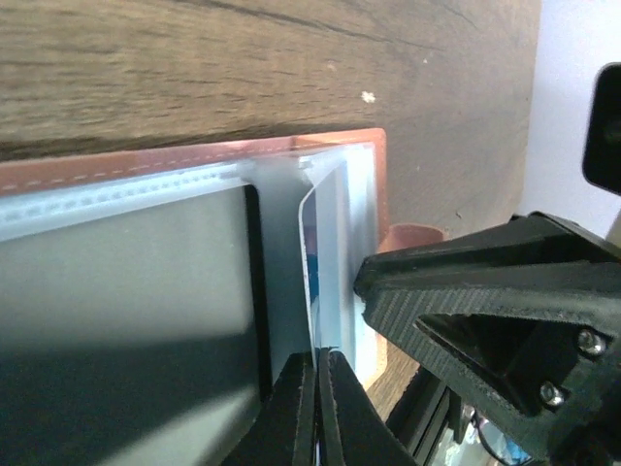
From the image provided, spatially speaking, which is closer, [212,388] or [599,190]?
[212,388]

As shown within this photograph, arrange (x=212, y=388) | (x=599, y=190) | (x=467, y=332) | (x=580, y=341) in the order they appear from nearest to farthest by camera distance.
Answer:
(x=212, y=388) < (x=580, y=341) < (x=467, y=332) < (x=599, y=190)

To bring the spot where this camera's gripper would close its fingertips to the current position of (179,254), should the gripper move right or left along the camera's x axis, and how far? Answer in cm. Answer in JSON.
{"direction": "left", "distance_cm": 2.7}

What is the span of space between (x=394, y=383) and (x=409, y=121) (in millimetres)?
131

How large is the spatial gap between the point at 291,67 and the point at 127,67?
1.82 inches

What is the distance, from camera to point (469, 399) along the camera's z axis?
12.1 cm

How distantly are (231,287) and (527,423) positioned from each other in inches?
4.00

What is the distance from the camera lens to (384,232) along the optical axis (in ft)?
0.506

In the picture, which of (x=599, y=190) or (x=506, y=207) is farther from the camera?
(x=599, y=190)

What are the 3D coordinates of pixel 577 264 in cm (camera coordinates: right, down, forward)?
(7.9, 0.8, 11.3)

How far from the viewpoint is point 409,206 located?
184 mm

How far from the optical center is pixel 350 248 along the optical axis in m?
0.127

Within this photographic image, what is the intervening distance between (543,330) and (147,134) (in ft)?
0.406

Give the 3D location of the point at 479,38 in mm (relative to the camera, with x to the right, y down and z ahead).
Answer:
(111, -132, 252)

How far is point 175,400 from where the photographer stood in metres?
0.079

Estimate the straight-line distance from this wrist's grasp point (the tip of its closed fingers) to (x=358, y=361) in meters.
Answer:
0.052

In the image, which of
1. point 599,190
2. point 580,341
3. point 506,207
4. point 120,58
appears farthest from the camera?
point 599,190

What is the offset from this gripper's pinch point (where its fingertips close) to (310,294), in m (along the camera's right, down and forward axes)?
(-0.002, -0.019, 0.008)

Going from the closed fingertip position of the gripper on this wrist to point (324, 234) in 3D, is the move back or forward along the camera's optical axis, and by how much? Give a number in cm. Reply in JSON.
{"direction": "forward", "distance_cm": 1.9}

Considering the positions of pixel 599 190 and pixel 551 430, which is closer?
pixel 551 430

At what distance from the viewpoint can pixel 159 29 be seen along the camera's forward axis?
6.9 cm

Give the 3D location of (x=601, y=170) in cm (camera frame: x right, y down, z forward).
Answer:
(10.3, -2.4, 13.5)

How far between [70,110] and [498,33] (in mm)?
327

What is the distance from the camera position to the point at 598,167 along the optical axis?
0.444ft

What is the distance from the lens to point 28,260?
0.177ft

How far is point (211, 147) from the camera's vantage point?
0.263 ft

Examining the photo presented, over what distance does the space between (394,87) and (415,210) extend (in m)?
0.064
